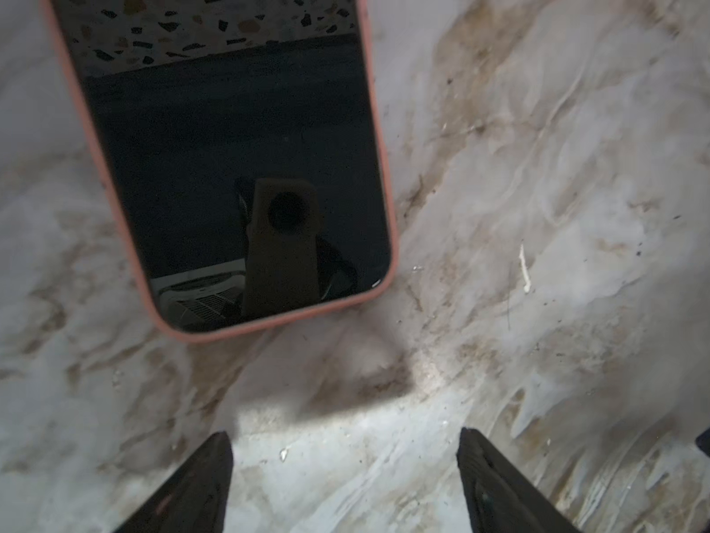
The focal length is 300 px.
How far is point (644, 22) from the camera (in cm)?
10.7
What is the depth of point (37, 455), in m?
0.092
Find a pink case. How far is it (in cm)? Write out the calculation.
Position in the image: (227, 161)
Opposite edges: (103, 173), (379, 135)
Size in the image = sqrt((379 - 103)^2 + (173 - 135)^2) = 279 px
Actual size ≈ 7.2 cm
Distance = focal length * actual size / size in the image = 300 * 7.2 / 279 = 7.7 cm
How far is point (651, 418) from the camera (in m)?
0.145
